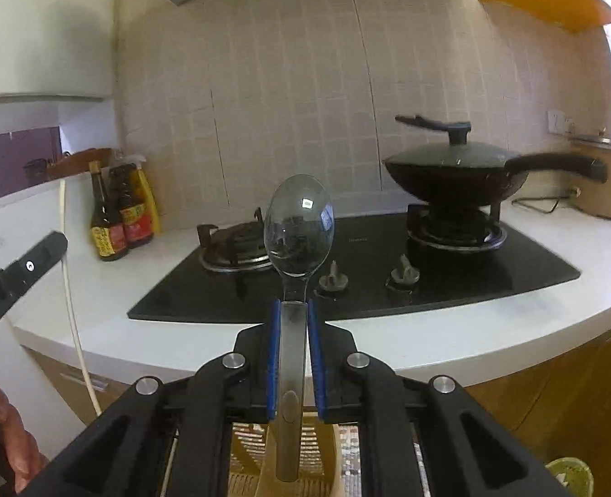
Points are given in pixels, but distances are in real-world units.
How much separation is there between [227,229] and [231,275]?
0.486ft

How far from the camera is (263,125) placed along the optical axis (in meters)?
0.723

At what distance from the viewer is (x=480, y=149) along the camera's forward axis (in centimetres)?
40.8

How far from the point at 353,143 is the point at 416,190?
324mm

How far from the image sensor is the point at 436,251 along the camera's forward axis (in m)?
0.447

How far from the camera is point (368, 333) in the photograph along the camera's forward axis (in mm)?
293

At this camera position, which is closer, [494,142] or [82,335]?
[82,335]

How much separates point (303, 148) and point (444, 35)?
0.572 m

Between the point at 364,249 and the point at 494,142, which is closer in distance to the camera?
the point at 364,249

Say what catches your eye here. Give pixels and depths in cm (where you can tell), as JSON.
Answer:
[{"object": "black hob", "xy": [523, 262], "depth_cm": 35.7}, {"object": "holder", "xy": [282, 490]}]

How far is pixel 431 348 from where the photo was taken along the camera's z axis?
252 mm

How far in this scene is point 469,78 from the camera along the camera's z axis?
0.611 metres

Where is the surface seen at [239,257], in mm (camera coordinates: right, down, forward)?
(-119, 16, 495)

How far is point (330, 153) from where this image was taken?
2.427 feet

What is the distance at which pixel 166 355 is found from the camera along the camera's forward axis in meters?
0.283

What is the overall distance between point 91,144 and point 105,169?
27.0 centimetres

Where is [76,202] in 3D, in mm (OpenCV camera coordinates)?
(-619, -119, 563)

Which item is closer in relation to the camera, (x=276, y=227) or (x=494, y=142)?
(x=276, y=227)
